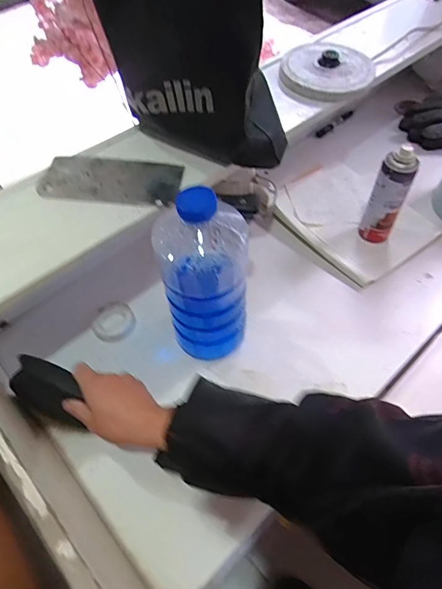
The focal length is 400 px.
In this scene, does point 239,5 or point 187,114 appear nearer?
point 239,5

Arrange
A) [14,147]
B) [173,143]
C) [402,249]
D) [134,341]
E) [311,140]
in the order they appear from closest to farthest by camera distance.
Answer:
[173,143] → [134,341] → [402,249] → [311,140] → [14,147]

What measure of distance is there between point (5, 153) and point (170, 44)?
1500mm

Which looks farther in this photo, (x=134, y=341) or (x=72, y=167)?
(x=134, y=341)

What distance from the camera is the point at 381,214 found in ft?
2.072

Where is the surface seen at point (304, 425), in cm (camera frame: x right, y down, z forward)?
(7.5, 11.7, 36.3)

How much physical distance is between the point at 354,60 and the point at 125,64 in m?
0.387

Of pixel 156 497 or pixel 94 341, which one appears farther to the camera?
pixel 94 341

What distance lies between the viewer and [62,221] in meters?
0.475

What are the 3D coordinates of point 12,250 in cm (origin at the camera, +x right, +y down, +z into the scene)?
(-23.3, -4.9, 45.3)

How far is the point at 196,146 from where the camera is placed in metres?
0.524

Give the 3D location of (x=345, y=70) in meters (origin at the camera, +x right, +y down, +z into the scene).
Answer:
(0.193, -0.347, 0.628)

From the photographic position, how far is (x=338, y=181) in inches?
30.72

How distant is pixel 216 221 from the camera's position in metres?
0.406

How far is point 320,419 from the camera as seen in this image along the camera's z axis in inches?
14.03

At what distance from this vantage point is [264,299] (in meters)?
0.609

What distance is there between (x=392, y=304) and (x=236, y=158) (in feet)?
1.051

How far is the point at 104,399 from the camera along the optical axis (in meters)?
0.435

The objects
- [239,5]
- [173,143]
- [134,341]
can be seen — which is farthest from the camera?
[134,341]

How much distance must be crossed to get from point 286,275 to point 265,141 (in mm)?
225

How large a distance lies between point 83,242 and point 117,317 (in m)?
0.171

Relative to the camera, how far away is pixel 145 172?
0.516 meters

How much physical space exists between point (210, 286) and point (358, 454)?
0.214 metres
